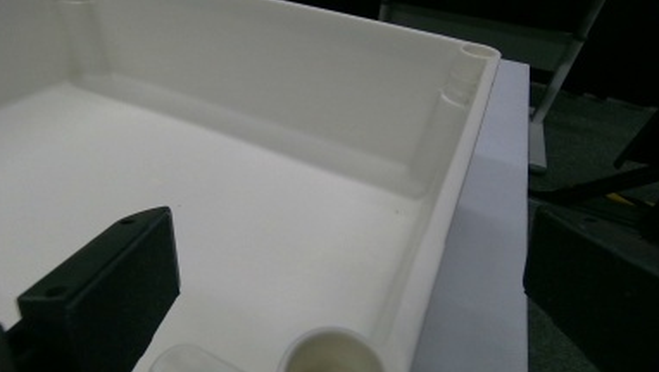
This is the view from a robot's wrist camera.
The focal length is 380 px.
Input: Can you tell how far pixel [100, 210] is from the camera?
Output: 18.9 centimetres
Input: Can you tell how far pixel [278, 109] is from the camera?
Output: 25.8 centimetres
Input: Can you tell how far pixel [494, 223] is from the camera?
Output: 21.6 centimetres
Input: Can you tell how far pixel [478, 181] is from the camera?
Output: 24.7 centimetres
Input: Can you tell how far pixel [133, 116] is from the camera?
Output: 26.0 centimetres
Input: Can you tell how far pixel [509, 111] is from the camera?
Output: 33.1 centimetres
